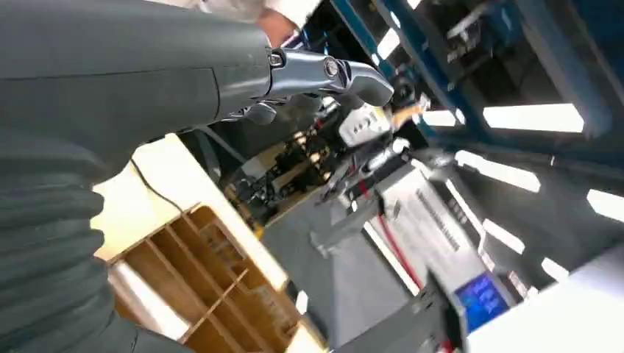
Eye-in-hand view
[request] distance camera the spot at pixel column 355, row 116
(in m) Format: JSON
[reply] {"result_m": 2.052}
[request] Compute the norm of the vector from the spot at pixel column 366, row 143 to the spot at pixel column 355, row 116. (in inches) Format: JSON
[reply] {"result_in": 8.0}
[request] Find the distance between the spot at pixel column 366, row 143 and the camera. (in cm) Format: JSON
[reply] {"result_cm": 213.3}
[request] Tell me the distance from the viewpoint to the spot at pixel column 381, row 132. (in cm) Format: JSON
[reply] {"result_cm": 203.0}
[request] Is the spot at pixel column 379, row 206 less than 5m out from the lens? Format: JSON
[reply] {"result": true}
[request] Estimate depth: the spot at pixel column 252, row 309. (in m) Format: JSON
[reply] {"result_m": 0.357}
